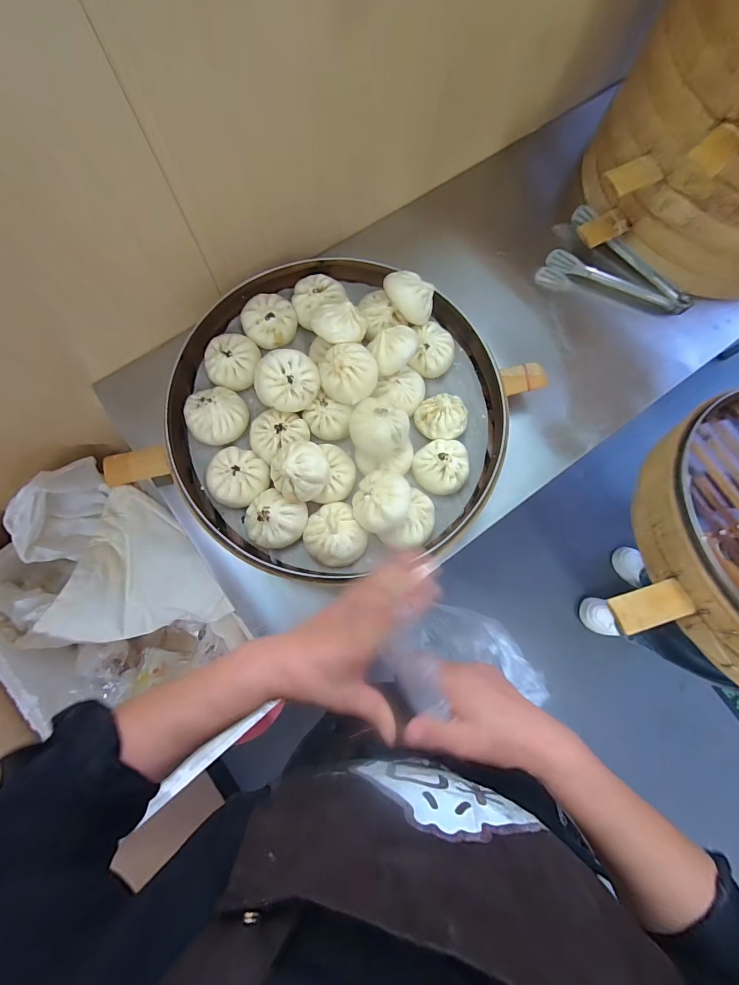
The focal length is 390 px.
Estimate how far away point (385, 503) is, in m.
0.512
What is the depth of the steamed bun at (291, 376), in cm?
55.8
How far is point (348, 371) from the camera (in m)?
0.544
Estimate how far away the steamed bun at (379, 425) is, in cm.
55.5
